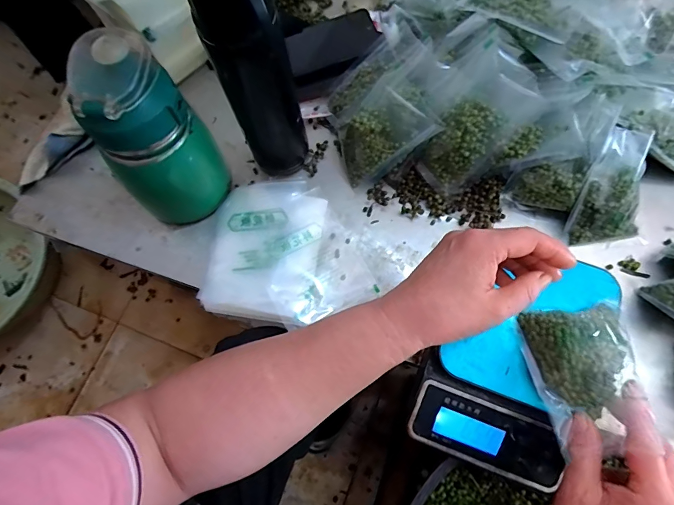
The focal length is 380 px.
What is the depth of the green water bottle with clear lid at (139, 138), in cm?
37.4
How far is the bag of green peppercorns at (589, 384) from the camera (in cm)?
31.9
